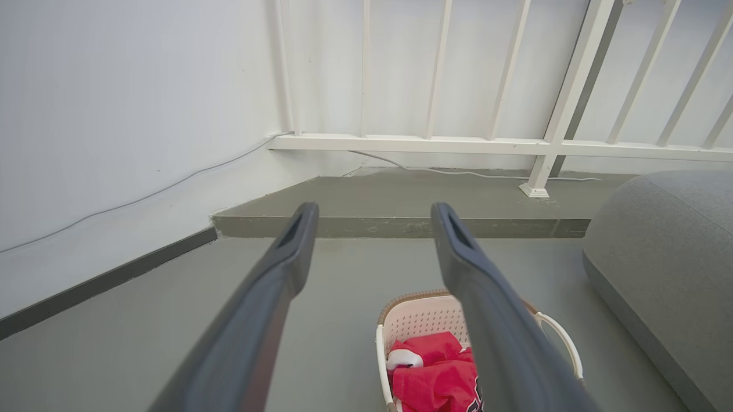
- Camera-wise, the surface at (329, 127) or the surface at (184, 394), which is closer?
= surface at (184, 394)
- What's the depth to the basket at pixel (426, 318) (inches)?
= 21.7
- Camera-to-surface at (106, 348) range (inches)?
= 21.7
